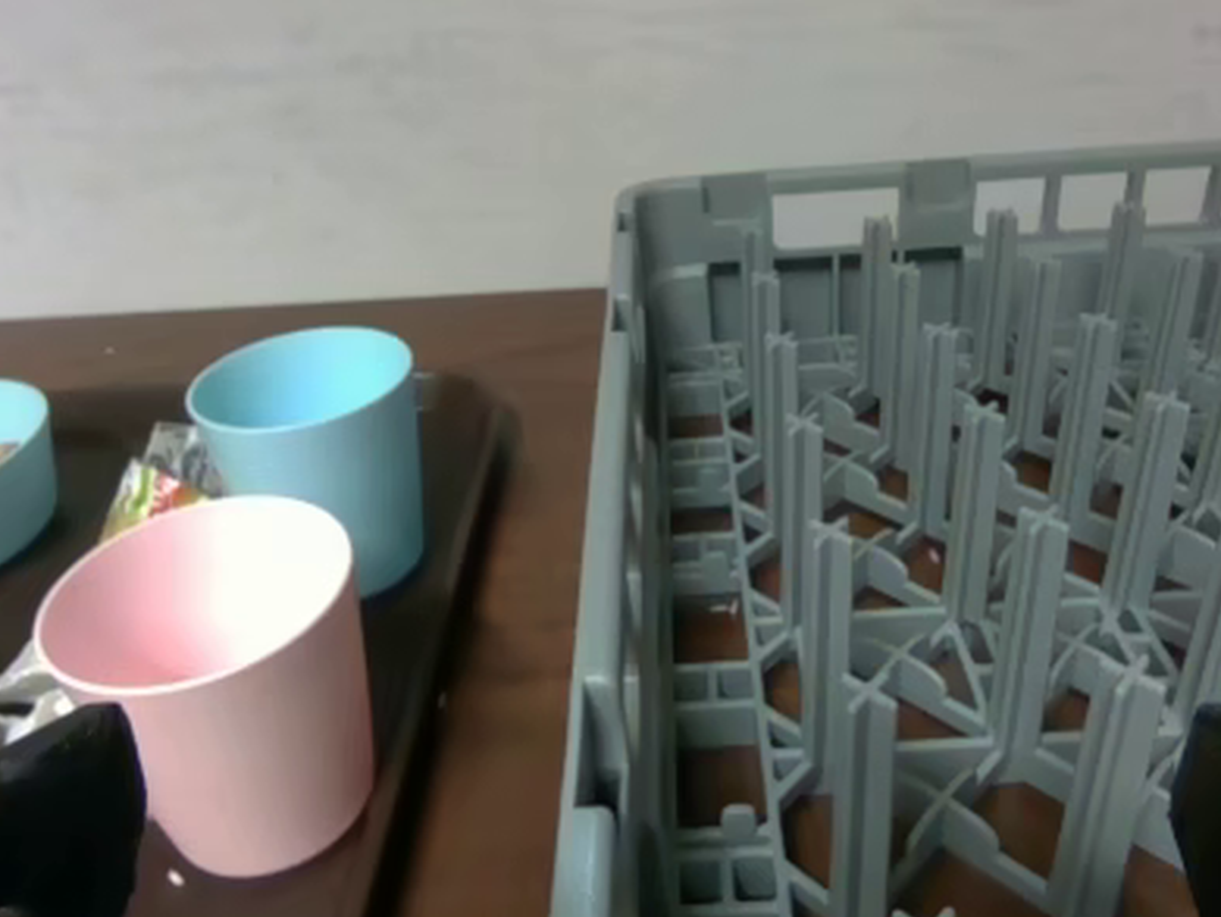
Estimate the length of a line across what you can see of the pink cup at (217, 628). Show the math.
True span ≈ 10.0 cm
Endpoints: (144, 523), (351, 822)
Span in pixels = √((351 − 144)² + (822 − 523)²) = 364 px
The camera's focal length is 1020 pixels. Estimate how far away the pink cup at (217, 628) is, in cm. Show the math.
Distance = focal length × true span ÷ span in pixels = 1020 × 10.0 ÷ 364 = 28.0 cm
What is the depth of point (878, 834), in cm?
23.3
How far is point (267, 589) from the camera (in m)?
0.292
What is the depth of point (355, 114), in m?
0.580
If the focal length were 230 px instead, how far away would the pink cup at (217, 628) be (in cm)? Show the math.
Distance = focal length × true span ÷ span in pixels = 230 × 10.0 ÷ 364 = 6.3 cm
